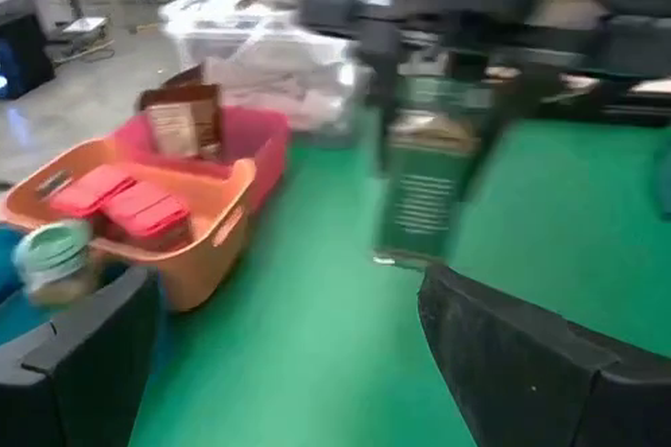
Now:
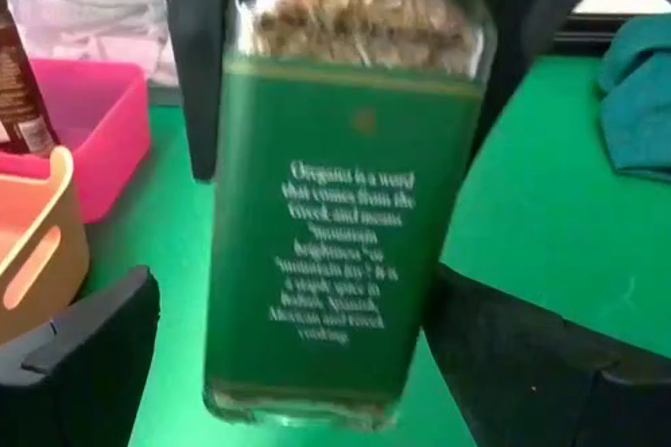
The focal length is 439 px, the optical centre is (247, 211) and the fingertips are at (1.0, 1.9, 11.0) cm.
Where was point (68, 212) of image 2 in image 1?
[247, 198]
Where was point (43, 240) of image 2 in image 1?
[234, 212]
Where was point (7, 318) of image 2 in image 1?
[211, 251]
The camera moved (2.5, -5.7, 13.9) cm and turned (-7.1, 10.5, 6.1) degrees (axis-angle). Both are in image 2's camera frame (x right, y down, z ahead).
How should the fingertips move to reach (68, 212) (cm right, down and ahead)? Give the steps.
Same point in image 1: (247, 198)
Lens distortion: small
Without the rotation = (247, 198) rotated by (7.1, -10.5, -6.1) degrees = (161, 147)
Parallax in x = 161 - 68 = 93 px
Pixels from centre = 161 - 247 = -86 px
Depth = (focal length · move right - pixels from centre · move ahead) / parallax = (439 · 2.5 - (-86) · 13.9) / 93 = (1097.5 - (-1195.4)) / 93 = 2292.9 / 93 = 24.7 cm
Right of the camera = (x - centre x) · depth / focal length = (68 - 247) · 24.7 / 439 = -10.1 cm
Down from the camera = (y - centre y) · depth / focal length = (212 - 211) · 24.7 / 439 = 0.1 cm
From the fingertips = (right, down, depth) - fingertips = (-10.1, 0.1, 24.7) - (1.0, 1.9, 11.0) = (-11.1, -1.8, 13.7) cm
Between the fingers? no
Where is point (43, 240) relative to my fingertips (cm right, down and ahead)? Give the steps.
Same point in image 1: (234, 212)
Lens distortion: small
Without the rotation = (234, 212) rotated by (7.1, -10.5, -6.1) degrees = (149, 162)
Parallax in x = 149 - 43 = 106 px
Pixels from centre = 149 - 247 = -98 px
Depth = (focal length · move right - pixels from centre · move ahead) / parallax = (439 · 2.5 - (-98) · 13.9) / 106 = (1097.5 - (-1362.2)) / 106 = 2459.7 / 106 = 23.2 cm
Right of the camera = (x - centre x) · depth / focal length = (43 - 247) · 23.2 / 439 = -10.8 cm
Down from the camera = (y - centre y) · depth / focal length = (240 - 211) · 23.2 / 439 = 1.5 cm
From the fingertips = (right, down, depth) - fingertips = (-10.8, 1.5, 23.2) - (1.0, 1.9, 11.0) = (-11.8, -0.4, 12.2) cm
Between the fingers? no
